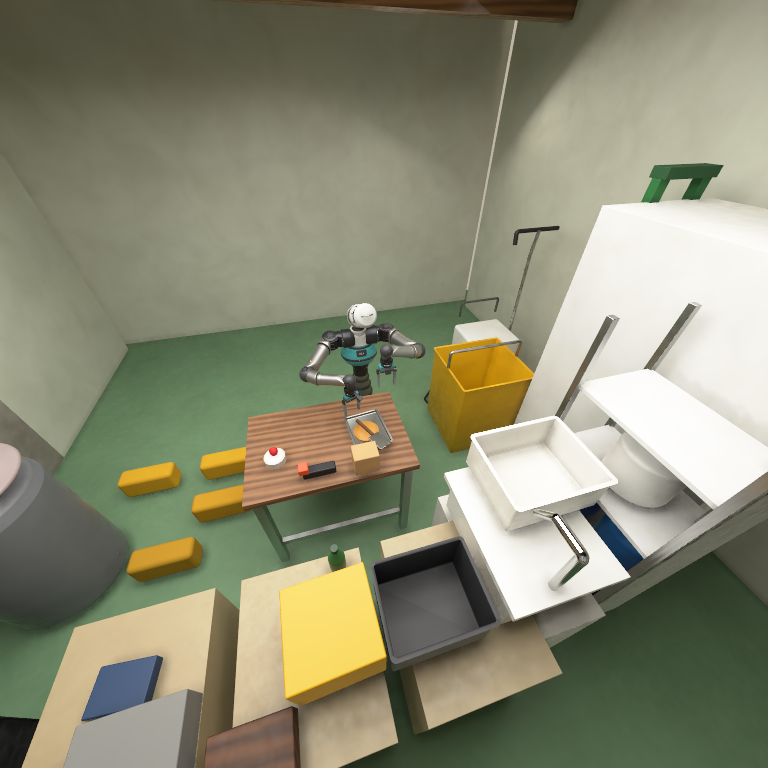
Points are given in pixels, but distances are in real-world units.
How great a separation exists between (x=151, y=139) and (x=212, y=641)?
3873 millimetres

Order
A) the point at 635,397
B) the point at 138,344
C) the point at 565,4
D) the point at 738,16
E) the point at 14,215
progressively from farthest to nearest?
the point at 138,344
the point at 14,215
the point at 565,4
the point at 738,16
the point at 635,397

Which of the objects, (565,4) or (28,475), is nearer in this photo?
(28,475)

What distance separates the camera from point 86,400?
3001 mm

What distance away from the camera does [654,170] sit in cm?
153.4

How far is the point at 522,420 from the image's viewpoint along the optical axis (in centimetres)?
246.7

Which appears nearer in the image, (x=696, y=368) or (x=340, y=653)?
(x=340, y=653)

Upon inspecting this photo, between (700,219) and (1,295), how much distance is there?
4.33m

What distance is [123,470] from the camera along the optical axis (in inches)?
100.05

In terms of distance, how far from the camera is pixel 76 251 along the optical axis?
3204 mm

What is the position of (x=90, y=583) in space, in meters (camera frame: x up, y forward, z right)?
(-1.130, 1.774, -1.662)

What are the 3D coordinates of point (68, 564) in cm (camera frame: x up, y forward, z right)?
(-94.7, 164.4, -165.5)

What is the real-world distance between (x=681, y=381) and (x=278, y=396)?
9.847ft

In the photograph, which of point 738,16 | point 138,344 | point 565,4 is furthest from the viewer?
point 138,344

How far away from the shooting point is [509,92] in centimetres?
309.7

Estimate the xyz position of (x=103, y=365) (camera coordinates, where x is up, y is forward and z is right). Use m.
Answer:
(0.197, 3.330, -2.981)

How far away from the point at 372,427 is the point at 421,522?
0.88 metres

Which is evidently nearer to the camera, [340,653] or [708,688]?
[340,653]

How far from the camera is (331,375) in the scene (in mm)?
1681

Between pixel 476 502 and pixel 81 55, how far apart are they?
4259 millimetres

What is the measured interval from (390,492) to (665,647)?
1.74 m

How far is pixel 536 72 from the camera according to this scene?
2750 mm

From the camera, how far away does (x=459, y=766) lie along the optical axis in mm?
1393
